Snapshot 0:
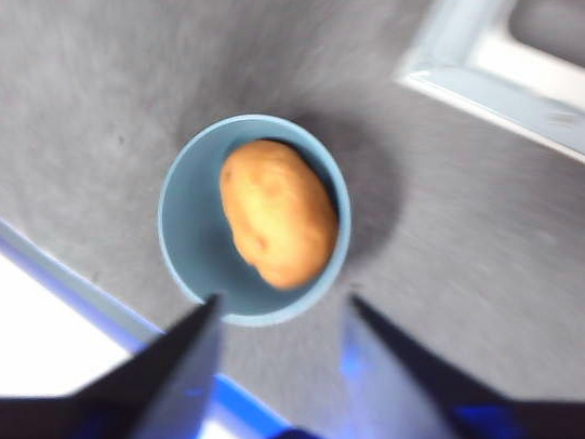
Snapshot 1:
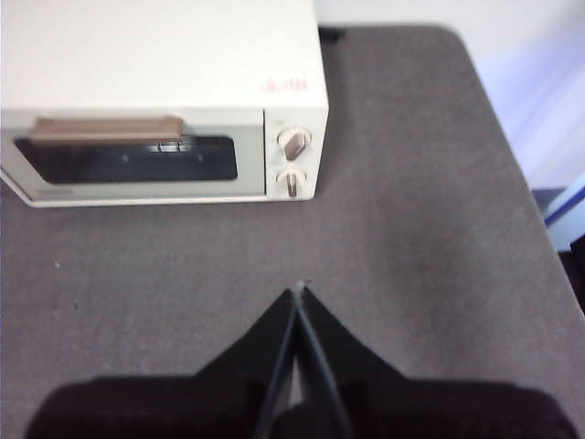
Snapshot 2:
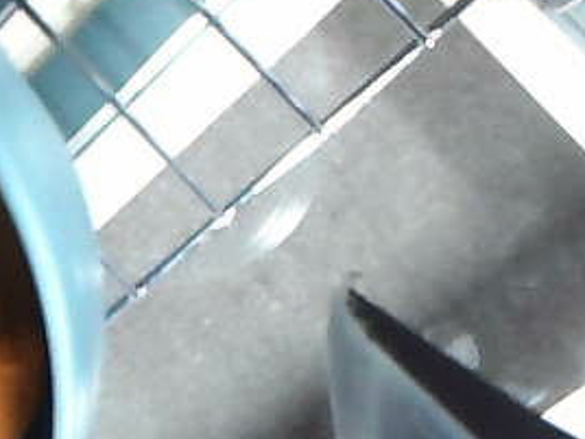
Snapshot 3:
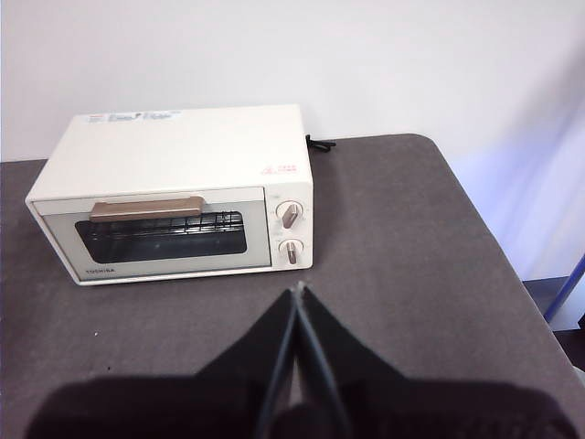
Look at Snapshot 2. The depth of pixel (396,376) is eleven centimetres.
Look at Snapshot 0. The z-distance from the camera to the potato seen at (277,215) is twenty-seven centimetres.
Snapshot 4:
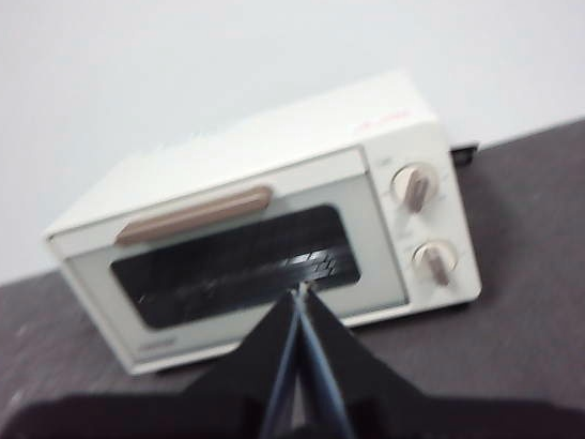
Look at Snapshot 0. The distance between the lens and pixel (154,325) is thirty-six centimetres.
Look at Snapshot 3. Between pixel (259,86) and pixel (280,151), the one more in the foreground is pixel (280,151).
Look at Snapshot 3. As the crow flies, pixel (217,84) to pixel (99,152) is thirty-five centimetres.
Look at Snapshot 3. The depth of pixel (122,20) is seventy-five centimetres.
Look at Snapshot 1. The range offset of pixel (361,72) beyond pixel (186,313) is twenty-three centimetres.
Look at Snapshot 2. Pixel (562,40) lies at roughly nineteen centimetres from the camera.
